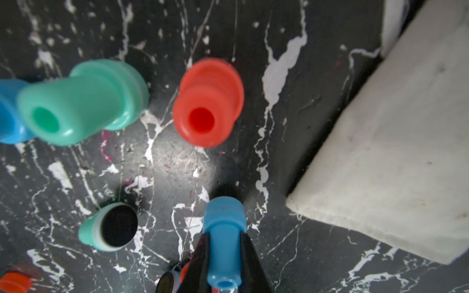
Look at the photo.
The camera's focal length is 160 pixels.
Q: Which would a lidar pulse from the camera bounce back from sooner: the blue stamp at [224, 215] or the standing red stamp at [208, 101]?
A: the standing red stamp
Q: Would a block dropped immediately to the image-left of the white glove at [380, 152] crowd the space between the white glove at [380, 152] and the standing red stamp at [208, 101]?
A: yes
Q: In a horizontally flipped copy of this image, which side of the standing red stamp at [208, 101] would the white glove at [380, 152] be on, right or left?
A: left
Q: If the standing red stamp at [208, 101] and the blue stamp at [224, 215] were towed in a line straight toward the camera, would the standing red stamp at [208, 101] be in front?
A: yes
